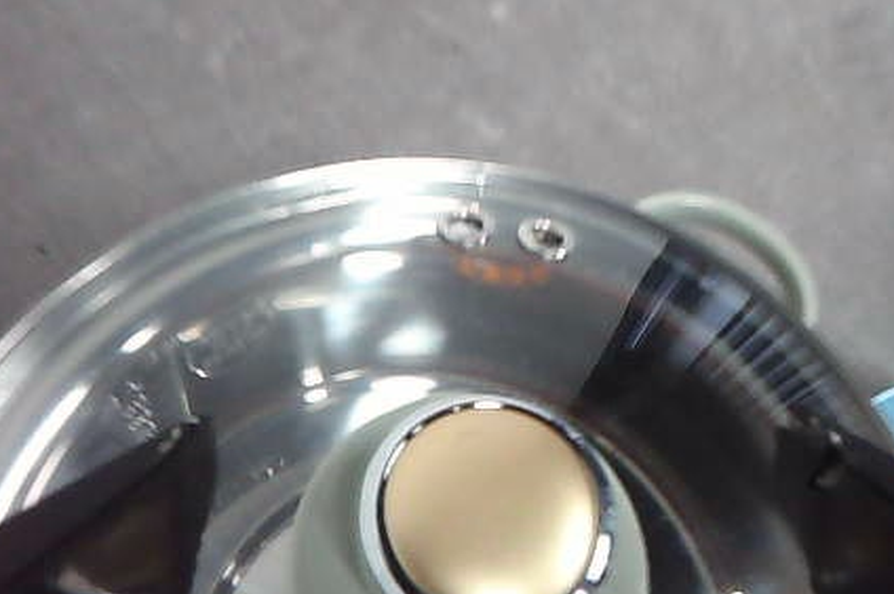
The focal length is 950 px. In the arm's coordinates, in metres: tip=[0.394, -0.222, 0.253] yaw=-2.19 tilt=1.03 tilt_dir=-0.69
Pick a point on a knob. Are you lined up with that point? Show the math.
Knob: pixel (494, 523)
Going straight down, the gripper lands at: (468, 563)
Gap right in the image ~ 0.006 m
Gap up in the image ~ 0.008 m
Image right, in the arm's axes = (cos(yaw), sin(yaw)) = (cos(-2.19), sin(-2.19)) = (-0.580, -0.814)
Image up, in the arm's axes = (-sin(yaw), cos(yaw)) = (0.814, -0.580)
Move = gap right * image right + gap up * image up = 0.006 * (-0.580, -0.814) + 0.008 * (0.814, -0.580) = (0.003, -0.010) m
Target = tip + move = (0.394, -0.222) + (0.003, -0.010) = (0.397, -0.232) m
Distance to move = sqrt(0.003**2 + (-0.010)**2) = 0.010 m
Lined up (within 0.02 m)? 0.010 < 0.02, so yes
